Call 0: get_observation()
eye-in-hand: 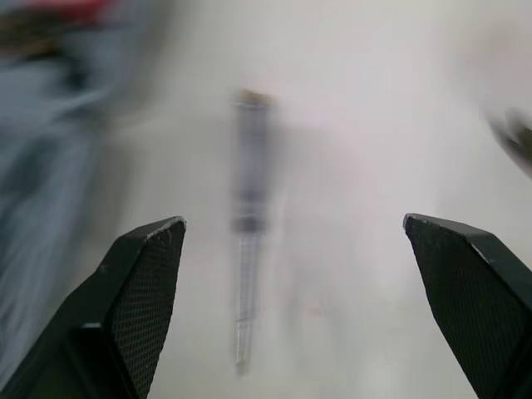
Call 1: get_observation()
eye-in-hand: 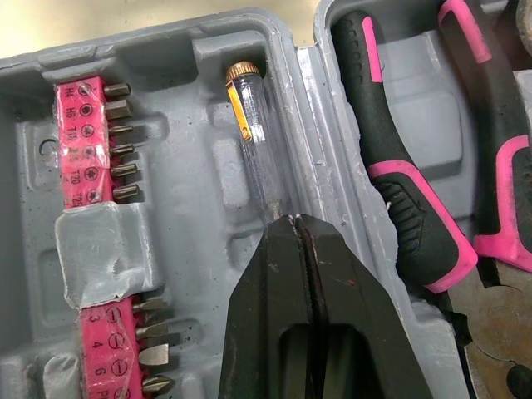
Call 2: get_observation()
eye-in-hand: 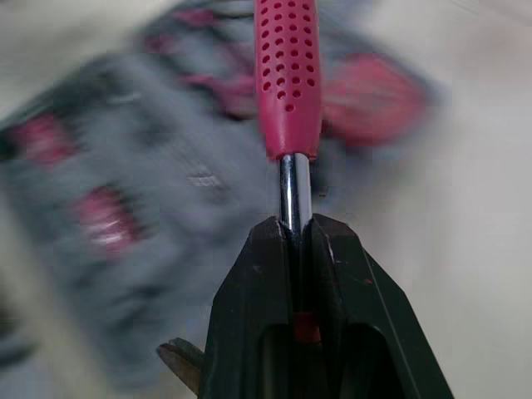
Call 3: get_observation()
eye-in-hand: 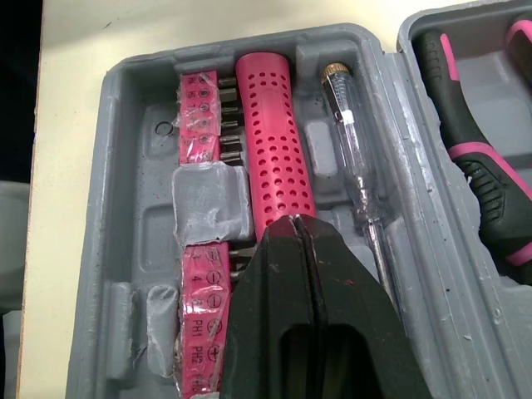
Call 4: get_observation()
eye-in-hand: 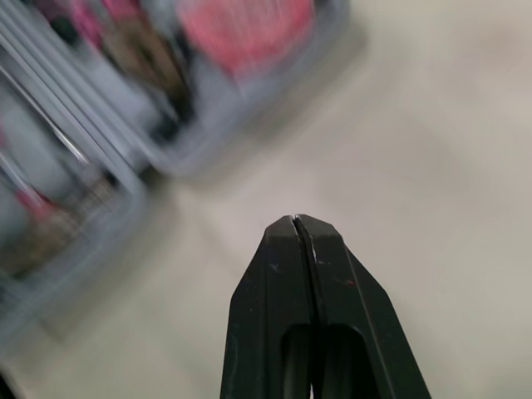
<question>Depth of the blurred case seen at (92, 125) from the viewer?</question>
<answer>147 mm</answer>
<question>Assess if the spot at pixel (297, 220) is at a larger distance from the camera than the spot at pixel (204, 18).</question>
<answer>no</answer>
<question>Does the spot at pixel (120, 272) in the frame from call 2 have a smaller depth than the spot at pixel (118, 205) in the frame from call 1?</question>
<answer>no</answer>
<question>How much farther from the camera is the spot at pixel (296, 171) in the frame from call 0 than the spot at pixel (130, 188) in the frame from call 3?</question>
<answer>30 mm</answer>
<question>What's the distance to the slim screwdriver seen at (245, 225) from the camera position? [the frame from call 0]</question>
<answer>155 mm</answer>
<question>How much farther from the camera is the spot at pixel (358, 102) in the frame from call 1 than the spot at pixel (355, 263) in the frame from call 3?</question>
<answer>37 mm</answer>
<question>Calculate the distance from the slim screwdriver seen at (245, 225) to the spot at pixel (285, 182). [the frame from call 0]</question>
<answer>28 mm</answer>
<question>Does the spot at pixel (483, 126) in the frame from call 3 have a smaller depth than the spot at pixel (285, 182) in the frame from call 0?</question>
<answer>yes</answer>
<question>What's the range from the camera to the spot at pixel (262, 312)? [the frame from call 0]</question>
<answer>146 mm</answer>
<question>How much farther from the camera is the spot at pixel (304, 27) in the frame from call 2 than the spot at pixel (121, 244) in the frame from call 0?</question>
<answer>38 mm</answer>
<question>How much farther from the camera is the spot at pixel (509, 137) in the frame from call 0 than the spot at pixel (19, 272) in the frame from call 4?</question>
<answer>22 mm</answer>
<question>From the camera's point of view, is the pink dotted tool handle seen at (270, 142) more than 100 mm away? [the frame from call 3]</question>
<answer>yes</answer>
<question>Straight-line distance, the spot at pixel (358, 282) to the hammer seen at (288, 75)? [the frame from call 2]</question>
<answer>69 mm</answer>
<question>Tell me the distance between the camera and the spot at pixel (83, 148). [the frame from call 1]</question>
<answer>109 mm</answer>
